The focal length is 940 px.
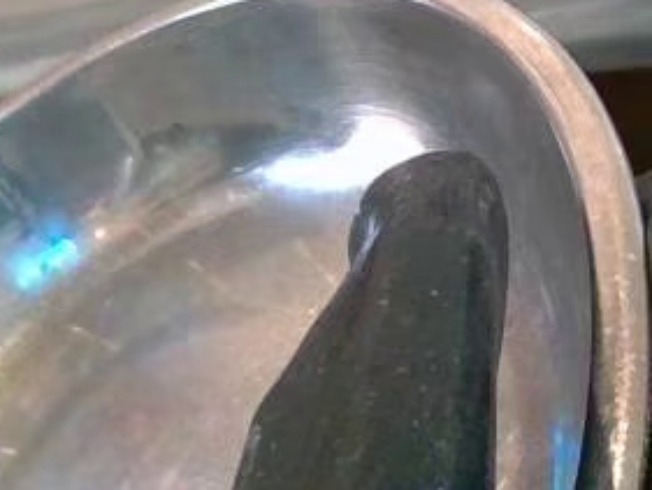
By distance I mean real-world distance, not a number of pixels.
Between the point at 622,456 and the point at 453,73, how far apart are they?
79 millimetres

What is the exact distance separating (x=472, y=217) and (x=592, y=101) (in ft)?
0.09

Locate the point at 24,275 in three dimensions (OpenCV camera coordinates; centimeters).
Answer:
(-5.7, 0.5, 19.6)

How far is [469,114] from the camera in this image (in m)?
0.14

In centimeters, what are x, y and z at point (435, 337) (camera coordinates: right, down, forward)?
(0.8, 0.7, 6.9)

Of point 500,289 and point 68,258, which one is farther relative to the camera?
point 68,258

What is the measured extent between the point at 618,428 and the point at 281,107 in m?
0.12

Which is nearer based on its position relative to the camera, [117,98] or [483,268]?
[483,268]

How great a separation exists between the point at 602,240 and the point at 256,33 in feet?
0.32

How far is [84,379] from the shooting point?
186 mm

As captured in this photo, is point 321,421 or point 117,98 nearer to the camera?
point 321,421

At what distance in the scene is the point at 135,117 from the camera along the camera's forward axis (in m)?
0.18

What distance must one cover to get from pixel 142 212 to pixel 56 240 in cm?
1.7

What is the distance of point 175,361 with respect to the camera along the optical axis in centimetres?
17.8

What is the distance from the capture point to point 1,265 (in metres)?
0.20

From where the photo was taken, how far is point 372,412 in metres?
0.06

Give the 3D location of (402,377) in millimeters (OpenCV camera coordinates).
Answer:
(5, 9, 66)

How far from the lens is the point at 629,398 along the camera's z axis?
0.07 meters

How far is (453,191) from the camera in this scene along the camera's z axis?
89mm

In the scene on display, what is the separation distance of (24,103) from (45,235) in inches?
1.04

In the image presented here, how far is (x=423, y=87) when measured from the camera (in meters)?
0.15
